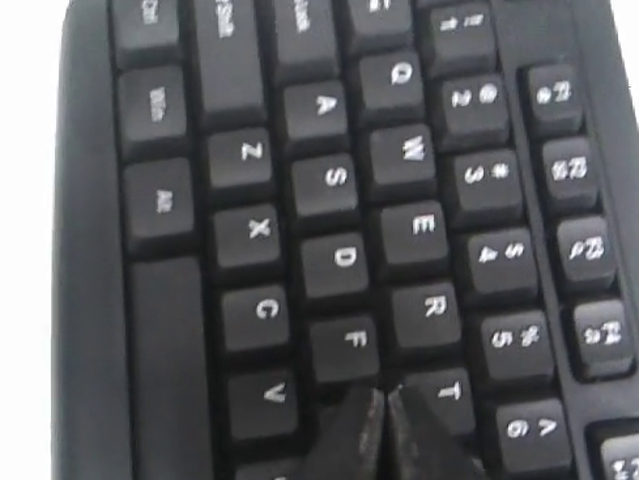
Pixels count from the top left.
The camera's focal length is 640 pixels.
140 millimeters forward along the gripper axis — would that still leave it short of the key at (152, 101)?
nope
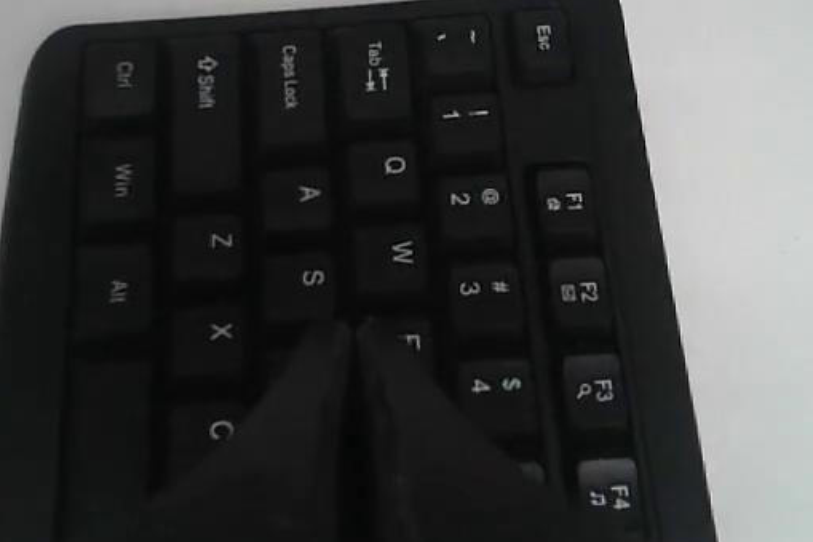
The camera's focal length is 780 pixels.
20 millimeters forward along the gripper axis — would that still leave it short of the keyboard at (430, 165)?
yep
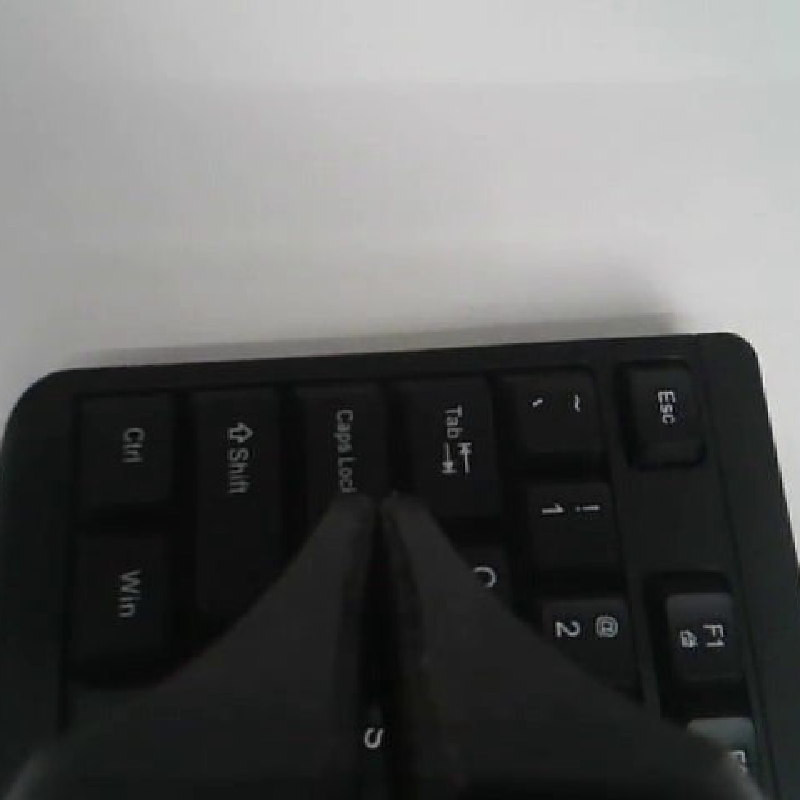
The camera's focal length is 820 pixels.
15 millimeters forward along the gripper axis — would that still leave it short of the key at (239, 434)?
yep
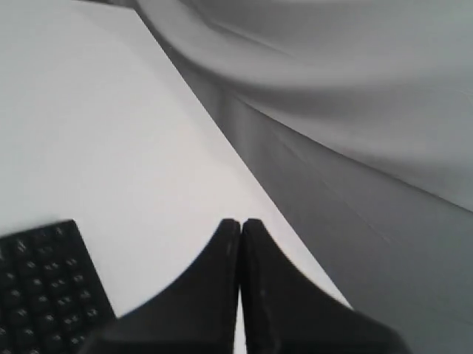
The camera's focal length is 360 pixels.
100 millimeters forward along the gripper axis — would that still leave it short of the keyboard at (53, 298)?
yep
